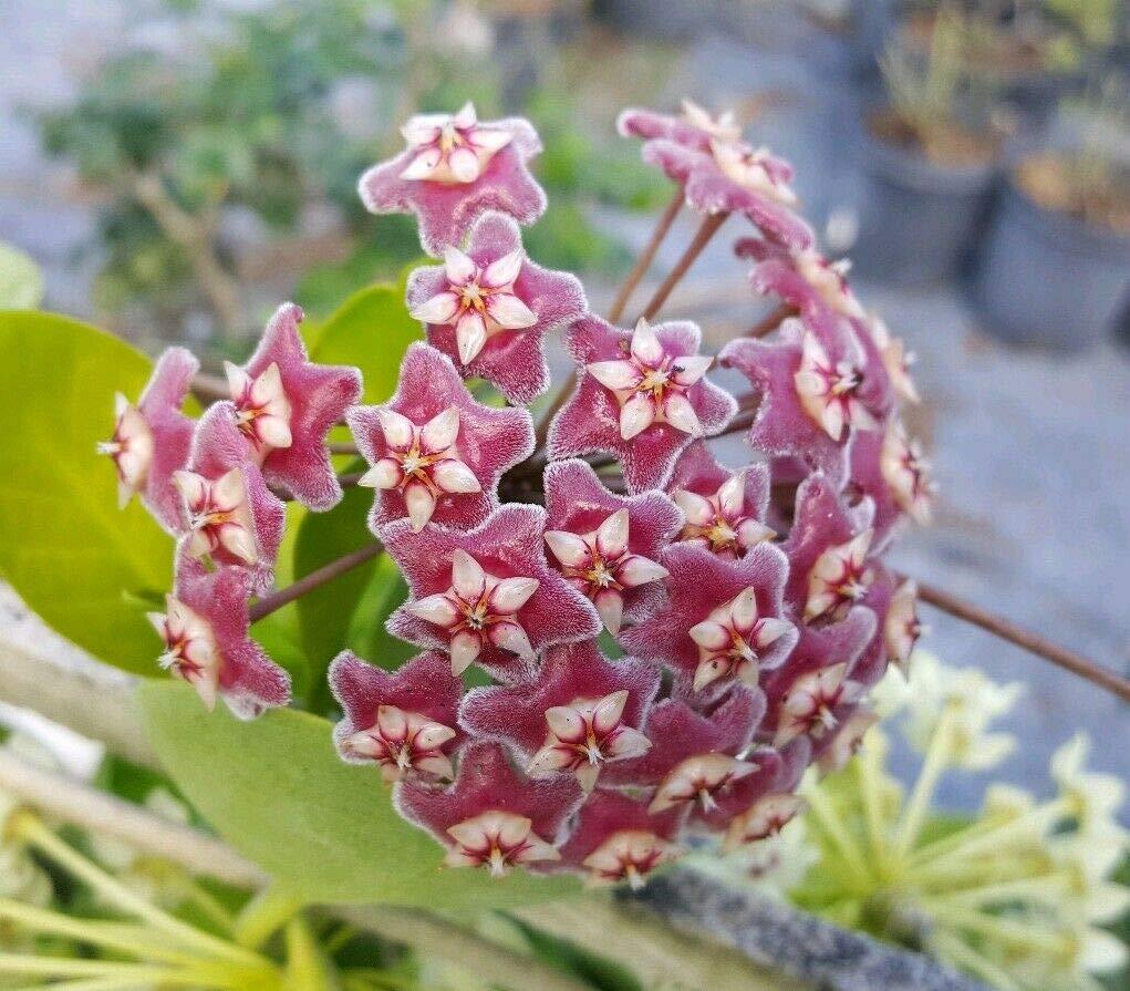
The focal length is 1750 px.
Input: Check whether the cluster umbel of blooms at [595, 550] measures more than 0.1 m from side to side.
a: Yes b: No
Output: b
